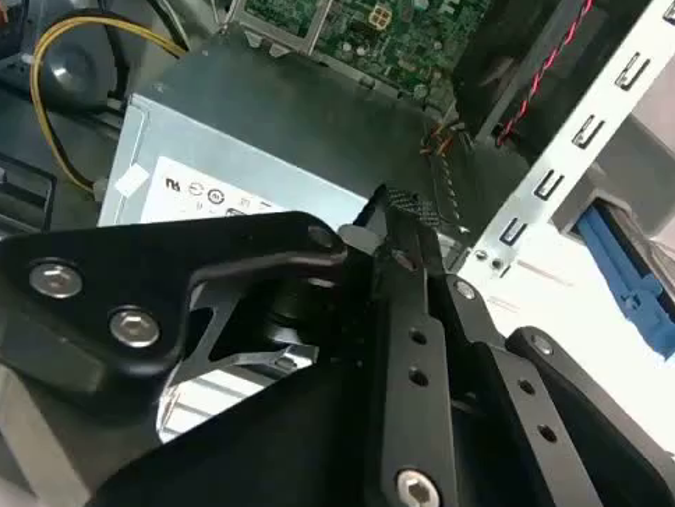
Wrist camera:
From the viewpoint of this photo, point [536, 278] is 17 inches away.
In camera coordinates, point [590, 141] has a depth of 7 inches.
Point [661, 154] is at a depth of 10 inches.
